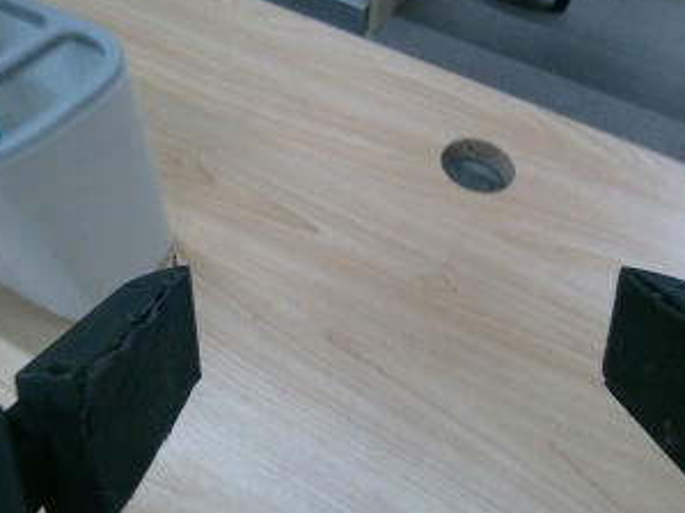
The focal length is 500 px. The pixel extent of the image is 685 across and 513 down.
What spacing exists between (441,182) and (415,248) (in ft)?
0.19

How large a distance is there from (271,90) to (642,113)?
54.36 inches

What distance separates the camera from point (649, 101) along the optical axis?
140.1cm

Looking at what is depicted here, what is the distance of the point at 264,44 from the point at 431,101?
0.14 m

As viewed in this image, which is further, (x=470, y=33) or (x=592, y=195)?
(x=470, y=33)

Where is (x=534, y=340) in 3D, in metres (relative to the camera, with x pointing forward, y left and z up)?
(0.256, -0.101, -0.044)

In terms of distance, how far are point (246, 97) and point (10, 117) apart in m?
0.14

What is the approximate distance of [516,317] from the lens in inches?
10.38

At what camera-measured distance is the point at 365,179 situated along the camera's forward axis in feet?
1.02

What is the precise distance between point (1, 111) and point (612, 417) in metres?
0.33

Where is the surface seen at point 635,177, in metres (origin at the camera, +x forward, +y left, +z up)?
(0.333, -0.201, 0.054)

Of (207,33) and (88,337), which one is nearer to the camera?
(88,337)

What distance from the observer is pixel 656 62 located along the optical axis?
4.999ft

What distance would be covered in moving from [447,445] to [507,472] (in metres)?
0.03

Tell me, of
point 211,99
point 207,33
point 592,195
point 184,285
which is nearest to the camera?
point 184,285

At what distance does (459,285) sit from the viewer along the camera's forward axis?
27.2 centimetres

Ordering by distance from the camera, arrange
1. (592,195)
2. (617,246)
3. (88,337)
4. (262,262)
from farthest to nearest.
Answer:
(592,195)
(617,246)
(262,262)
(88,337)

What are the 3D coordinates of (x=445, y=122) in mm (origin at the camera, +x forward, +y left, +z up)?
(349, -73, 94)

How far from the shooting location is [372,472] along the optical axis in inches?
8.41

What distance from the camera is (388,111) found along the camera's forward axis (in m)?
0.35

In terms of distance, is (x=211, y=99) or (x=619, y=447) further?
(x=211, y=99)

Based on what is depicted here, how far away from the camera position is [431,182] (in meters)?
0.32

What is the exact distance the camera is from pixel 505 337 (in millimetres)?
256
